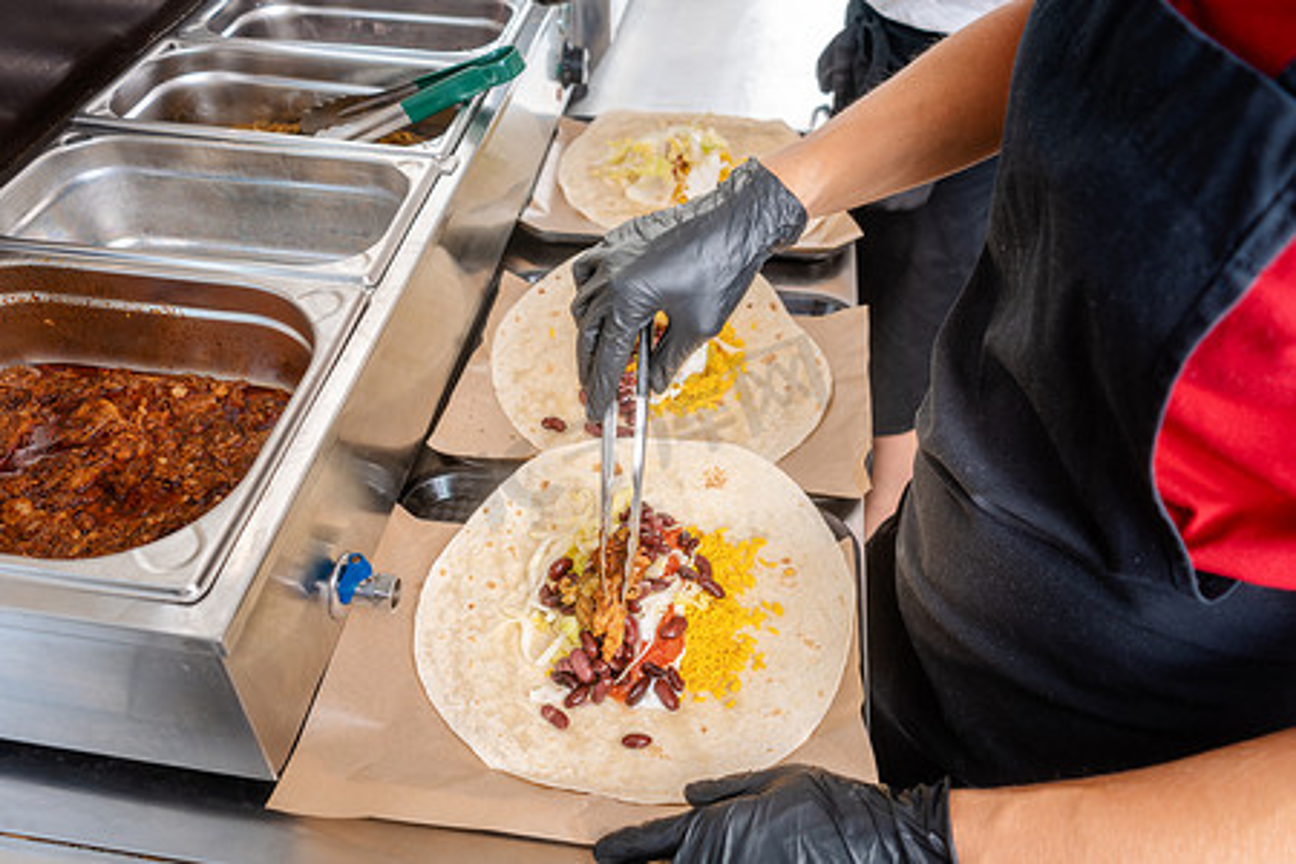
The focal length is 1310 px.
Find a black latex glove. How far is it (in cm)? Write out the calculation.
Position in the image: (675, 277)
Opposite edges: (577, 367), (781, 185)
Size in pixels = √((781 − 577)² + (367 − 185)²) = 273 px
True size ≈ 18.8 cm
Distance = focal length × true size ÷ size in pixels = 1310 × 18.8 ÷ 273 = 90.2 cm
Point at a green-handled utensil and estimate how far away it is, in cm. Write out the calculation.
Position in the image: (410, 99)
Opposite edges: (306, 133), (522, 61)
Size in pixels = √((522 − 306)² + (133 − 61)²) = 228 px
True size ≈ 19.3 cm
Distance = focal length × true size ÷ size in pixels = 1310 × 19.3 ÷ 228 = 110.9 cm
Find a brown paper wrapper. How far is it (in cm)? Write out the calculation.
Position in the image: (436, 767)
Opposite edges: (309, 721), (874, 779)
Size in pixels = √((874 − 309)² + (779 − 721)²) = 568 px
True size ≈ 34.9 cm
Distance = focal length × true size ÷ size in pixels = 1310 × 34.9 ÷ 568 = 80.5 cm
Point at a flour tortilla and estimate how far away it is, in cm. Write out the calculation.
Position in the image: (594, 735)
Opposite edges: (416, 655), (853, 597)
Size in pixels = √((853 − 416)² + (655 − 597)²) = 441 px
True size ≈ 29.6 cm
Distance = focal length × true size ÷ size in pixels = 1310 × 29.6 ÷ 441 = 87.9 cm
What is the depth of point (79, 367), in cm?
98.9
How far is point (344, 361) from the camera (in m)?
0.869
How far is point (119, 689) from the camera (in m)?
0.754
